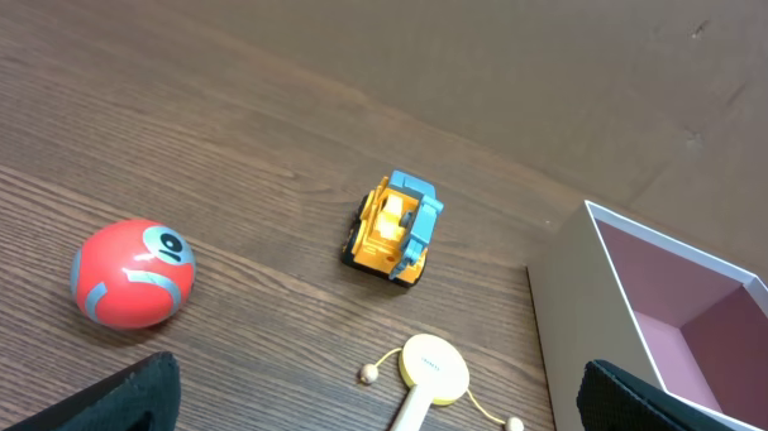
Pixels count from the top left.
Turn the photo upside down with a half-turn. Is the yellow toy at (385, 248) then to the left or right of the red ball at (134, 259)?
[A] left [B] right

A

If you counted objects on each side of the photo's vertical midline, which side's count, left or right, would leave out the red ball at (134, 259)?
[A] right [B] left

A

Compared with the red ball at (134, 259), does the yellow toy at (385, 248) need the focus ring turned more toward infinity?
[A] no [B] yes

B

